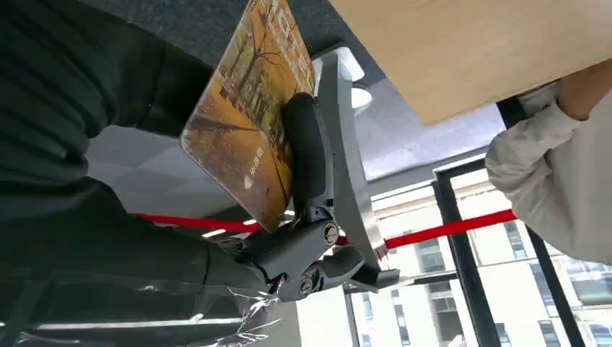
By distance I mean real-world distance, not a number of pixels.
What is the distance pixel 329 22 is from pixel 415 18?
3.302 ft

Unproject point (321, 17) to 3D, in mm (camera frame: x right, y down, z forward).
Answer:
(58, -610, 1201)

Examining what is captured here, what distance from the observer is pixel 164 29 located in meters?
1.203

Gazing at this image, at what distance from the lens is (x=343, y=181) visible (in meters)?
1.243

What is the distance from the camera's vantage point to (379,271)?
42.83 inches

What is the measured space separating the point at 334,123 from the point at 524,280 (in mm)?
2608

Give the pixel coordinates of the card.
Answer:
(246,108)

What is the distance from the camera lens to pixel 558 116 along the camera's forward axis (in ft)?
2.379

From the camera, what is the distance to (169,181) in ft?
8.067

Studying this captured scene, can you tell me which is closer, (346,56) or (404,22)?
(404,22)

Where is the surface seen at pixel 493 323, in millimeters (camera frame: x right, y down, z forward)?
(1672, 1321, 2765)

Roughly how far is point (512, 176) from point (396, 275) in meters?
0.544

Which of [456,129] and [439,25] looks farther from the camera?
[456,129]

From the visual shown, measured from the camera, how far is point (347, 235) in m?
1.199

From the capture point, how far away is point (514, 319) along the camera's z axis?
273.3cm

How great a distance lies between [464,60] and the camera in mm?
404

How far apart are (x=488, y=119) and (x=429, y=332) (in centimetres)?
222.9

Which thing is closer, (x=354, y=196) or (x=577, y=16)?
(x=577, y=16)
